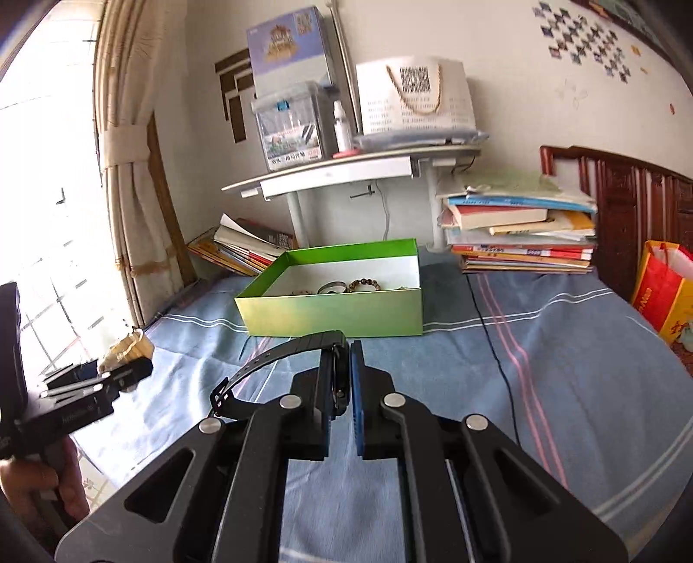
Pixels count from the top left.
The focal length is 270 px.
Give the depth of pixel (x=276, y=59) relative to the camera. No need to be exact. -> 46 cm
Camera-to-pixel (x=240, y=96) range? No need to be exact. -> 59 cm
How far off is pixel (x=361, y=506) from pixel (x=415, y=414)? No need to be exact. -> 17 cm
